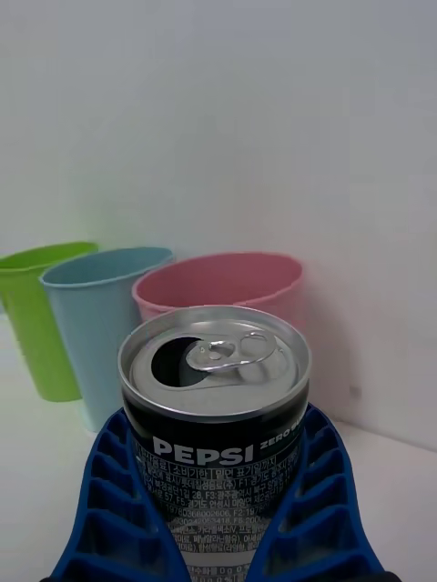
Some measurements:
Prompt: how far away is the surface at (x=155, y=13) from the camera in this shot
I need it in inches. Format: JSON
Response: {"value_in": 15.9}

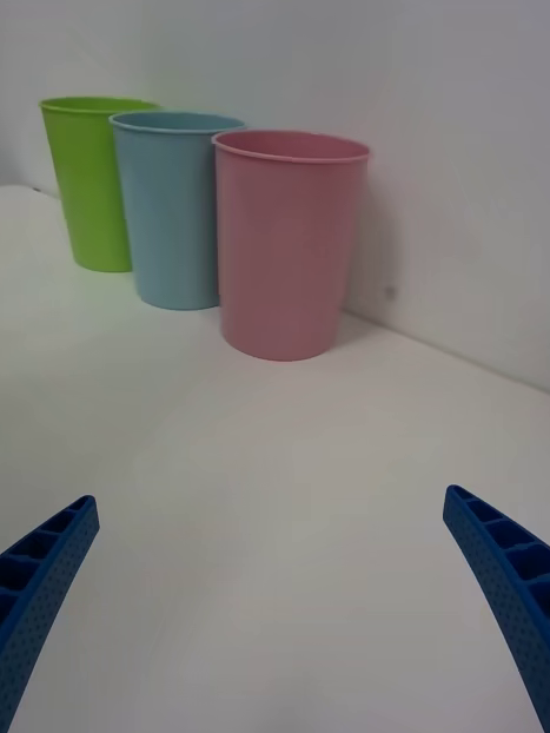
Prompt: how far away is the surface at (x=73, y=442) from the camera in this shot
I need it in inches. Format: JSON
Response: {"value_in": 16.0}

